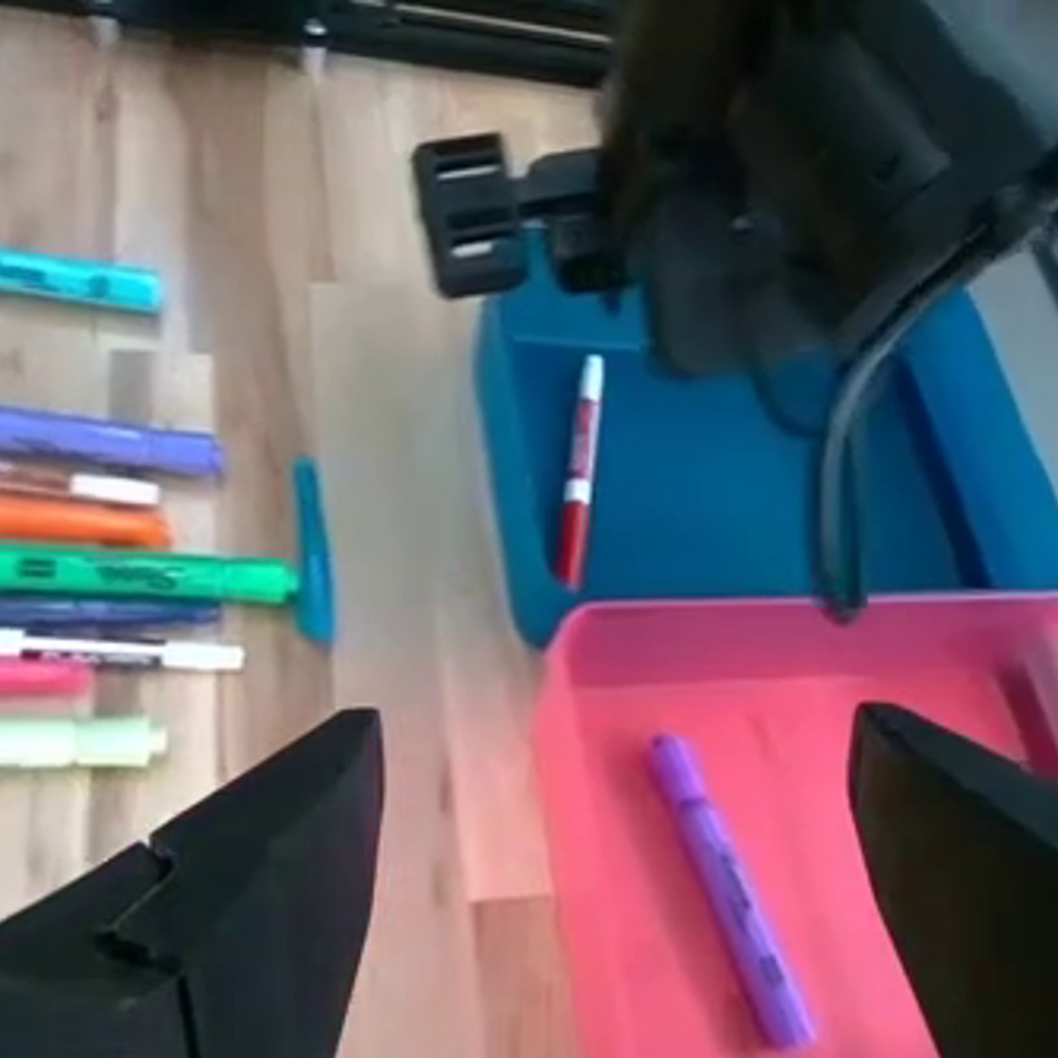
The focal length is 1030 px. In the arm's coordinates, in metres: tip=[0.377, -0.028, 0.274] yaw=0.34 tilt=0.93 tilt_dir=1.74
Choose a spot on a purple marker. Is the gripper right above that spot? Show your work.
Purple marker: at (723, 894)
Where the gripper would land: (379, 1054)
Gap right in the image ≈ 0.126 m
Gap up in the image ≈ 0.058 m
Image right, in the arm's axes = (cos(yaw), sin(yaw)) = (cos(0.34), sin(0.34)) = (0.943, 0.333)
Image up, in the arm's axes = (-sin(yaw), cos(yaw)) = (-0.333, 0.943)
Move = gap right × image right + gap up × image up = 0.126 × (0.943, 0.333) + 0.058 × (-0.333, 0.943) = (0.100, 0.097) m
Goal = tip + move = (0.377, -0.028) + (0.100, 0.097) = (0.477, 0.069) m
Distance to move = √(0.100² + 0.097²) = 0.139 m
Lined up (within 0.02 m)? 0.139 ≥ 0.02, so no
